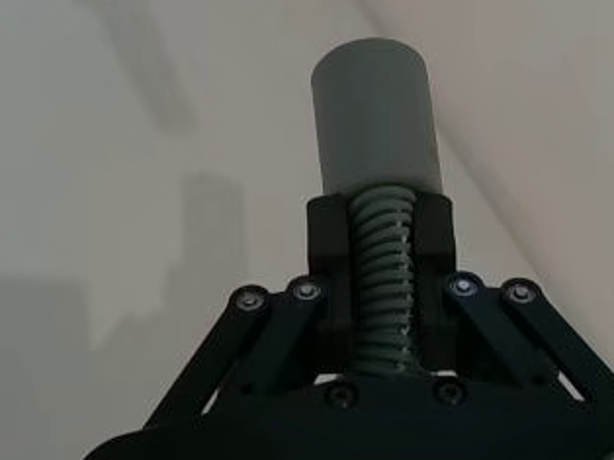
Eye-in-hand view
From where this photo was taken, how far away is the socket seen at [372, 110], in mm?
I'd estimate 165 millimeters.
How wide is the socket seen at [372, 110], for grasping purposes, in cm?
Best guess: 2.6 centimeters.
